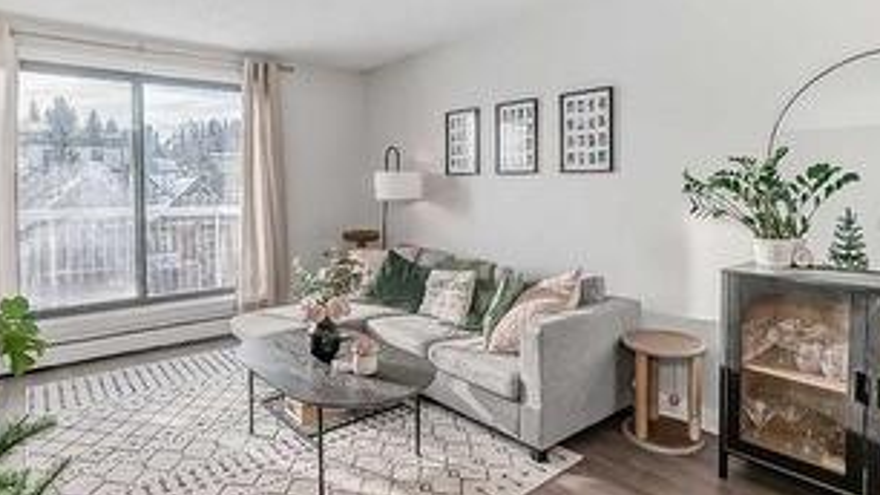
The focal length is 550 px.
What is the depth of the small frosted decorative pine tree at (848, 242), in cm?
239.8
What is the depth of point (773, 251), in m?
2.354
